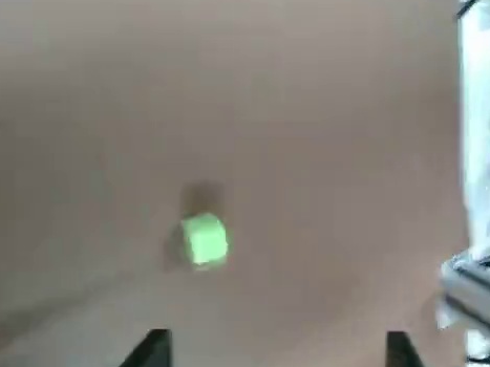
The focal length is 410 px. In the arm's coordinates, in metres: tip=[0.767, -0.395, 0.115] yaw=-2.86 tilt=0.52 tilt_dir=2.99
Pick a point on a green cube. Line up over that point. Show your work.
Green cube: at (205, 240)
Spot straight below the gripper: (213, 244)
Offset right in the image ≈ -0.004 m
Offset up in the image ≈ 0.003 m
Image right, in the arm's axes = (cos(yaw), sin(yaw)) = (cos(-2.86), sin(-2.86)) = (-0.961, -0.278)
Image up, in the arm's axes = (-sin(yaw), cos(yaw)) = (0.278, -0.961)
Move = offset right × image right + offset up × image up = -0.004 × (-0.961, -0.278) + 0.003 × (0.278, -0.961) = (0.005, -0.002) m
Target = tip + move = (0.767, -0.395) + (0.005, -0.002) = (0.772, -0.397) m
Distance to move = √(0.005² + (-0.002)²) = 0.005 m
Lined up before the move (within 0.02 m)? 0.005 < 0.02, so yes
